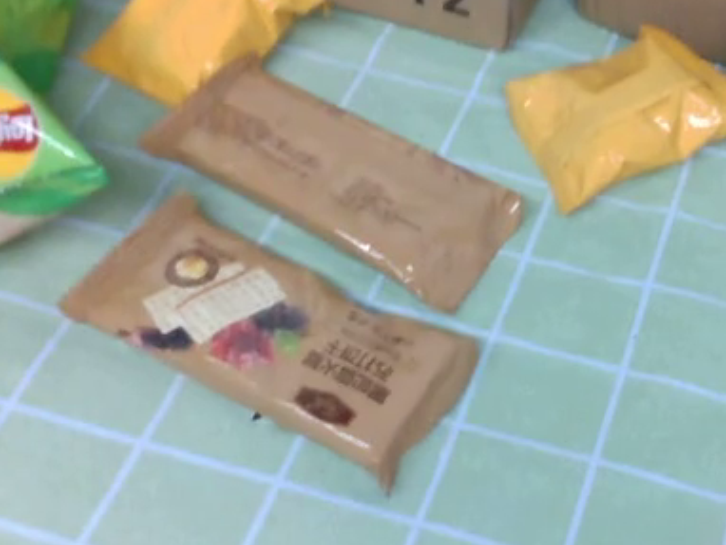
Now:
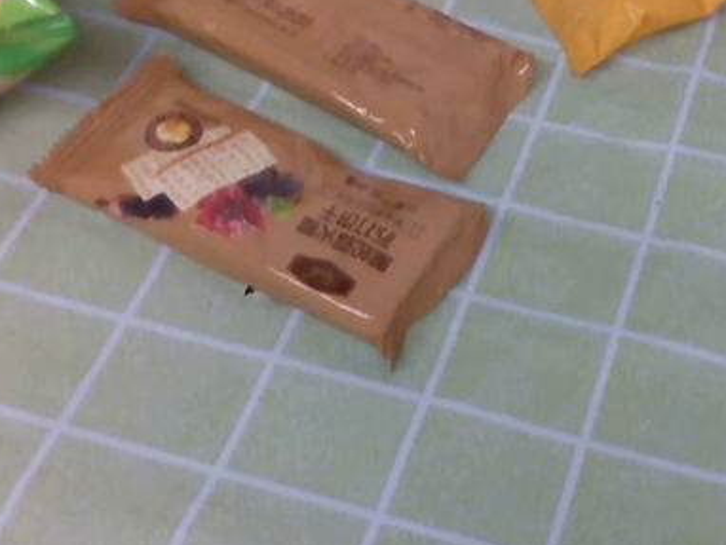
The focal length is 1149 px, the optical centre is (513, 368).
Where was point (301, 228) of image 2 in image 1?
[307, 361]
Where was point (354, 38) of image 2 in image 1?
[358, 179]
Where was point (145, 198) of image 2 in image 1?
[164, 331]
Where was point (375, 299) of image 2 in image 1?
[373, 429]
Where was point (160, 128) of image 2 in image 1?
[180, 264]
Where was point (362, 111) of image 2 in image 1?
[364, 247]
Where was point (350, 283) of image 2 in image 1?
[351, 414]
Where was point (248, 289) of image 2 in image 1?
[255, 415]
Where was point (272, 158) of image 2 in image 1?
[282, 293]
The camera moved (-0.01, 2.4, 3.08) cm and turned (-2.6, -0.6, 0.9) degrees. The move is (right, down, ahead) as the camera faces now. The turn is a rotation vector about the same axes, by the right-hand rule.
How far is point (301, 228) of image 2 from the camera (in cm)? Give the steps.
In image 1: (307, 361)
Lens distortion: small
Without the rotation = (307, 361) rotated by (2.6, 0.6, -0.9) degrees = (319, 312)
Parallax in y = 312 - 228 = 84 px
Pixels from centre = 312 - 368 = -56 px
Depth = (focal length · move down - pixels from centre · move ahead) / parallax = (1149 · 2.4 - (-56) · 3.08) / 84 = (2757.6 - (-172.48)) / 84 = 2930.08 / 84 = 34.9 cm
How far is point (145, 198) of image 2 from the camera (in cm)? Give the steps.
In image 1: (164, 331)
Lens distortion: small
Without the rotation = (164, 331) rotated by (2.6, 0.6, -0.9) degrees = (175, 284)
Parallax in y = 284 - 198 = 86 px
Pixels from centre = 284 - 368 = -84 px
Depth = (focal length · move down - pixels from centre · move ahead) / parallax = (1149 · 2.4 - (-84) · 3.08) / 86 = (2757.6 - (-258.72)) / 86 = 3016.32 / 86 = 35.1 cm
